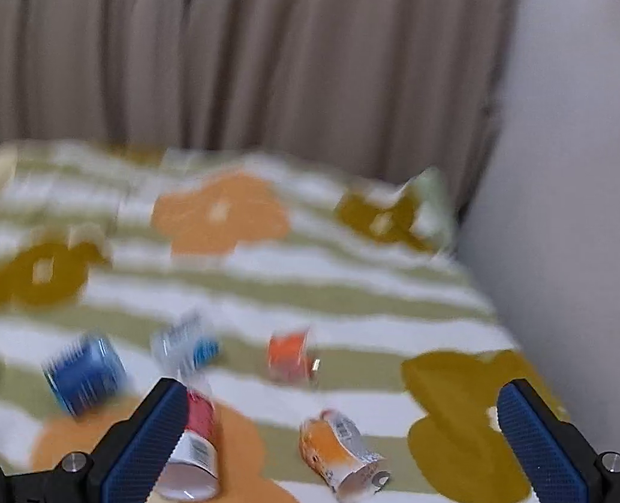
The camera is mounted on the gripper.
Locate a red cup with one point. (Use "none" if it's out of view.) (193, 451)
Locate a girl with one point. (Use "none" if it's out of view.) none
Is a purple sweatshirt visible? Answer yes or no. no
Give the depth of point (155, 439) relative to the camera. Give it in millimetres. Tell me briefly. Estimated at 85 millimetres.
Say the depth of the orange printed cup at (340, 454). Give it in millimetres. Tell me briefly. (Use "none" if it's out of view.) Roughly 275 millimetres.
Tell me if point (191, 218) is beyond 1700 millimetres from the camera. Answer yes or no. no
